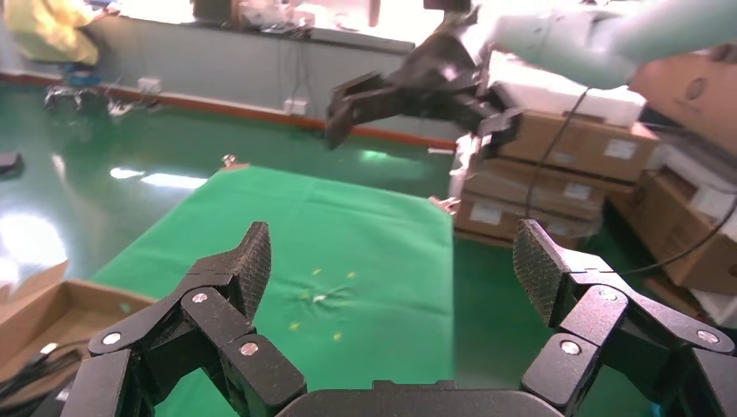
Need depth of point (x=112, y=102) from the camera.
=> approx. 309.0 centimetres
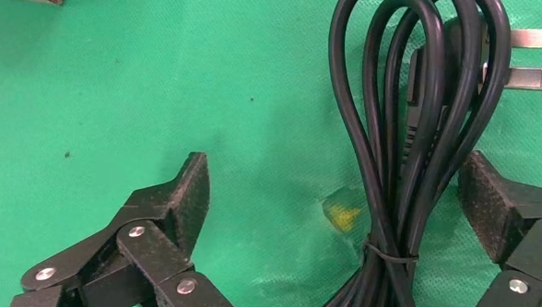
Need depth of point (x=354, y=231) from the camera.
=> approx. 16.3 centimetres
